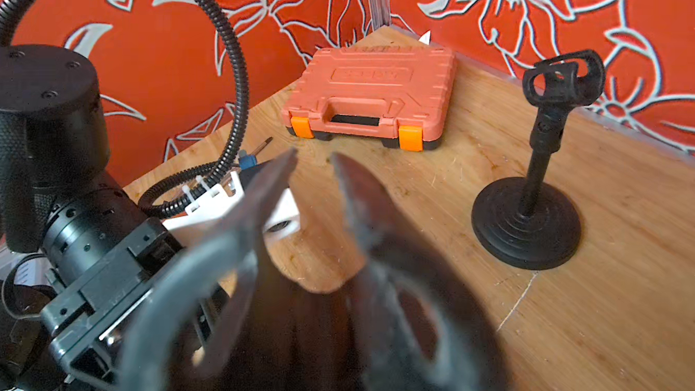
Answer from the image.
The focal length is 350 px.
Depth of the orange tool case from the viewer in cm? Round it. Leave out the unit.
58
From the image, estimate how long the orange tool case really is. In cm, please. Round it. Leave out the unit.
27
